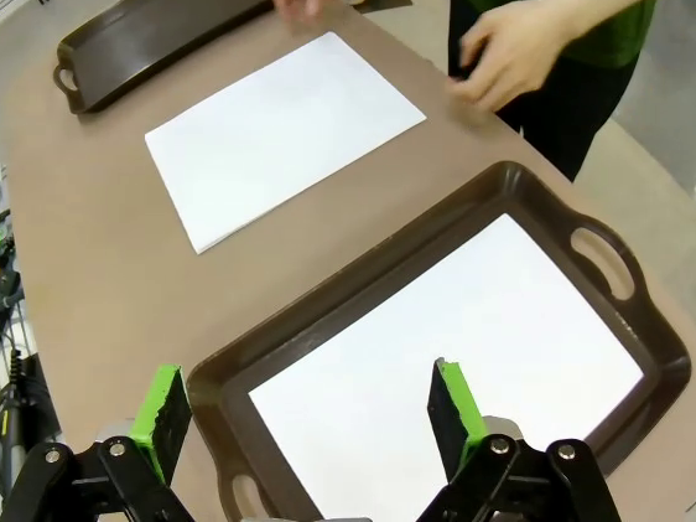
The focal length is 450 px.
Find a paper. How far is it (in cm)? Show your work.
Location: (244, 150)
Edges: (170, 195), (377, 72)
Apparent size = √((377 − 170)² + (195 − 72)²) = 241 px
Real size ≈ 29.6 cm
Depth = focal length × real size / apparent size = 450 × 29.6 / 241 = 55.3 cm
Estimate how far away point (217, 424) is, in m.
0.363
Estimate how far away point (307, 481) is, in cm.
33.3
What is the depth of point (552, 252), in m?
0.375
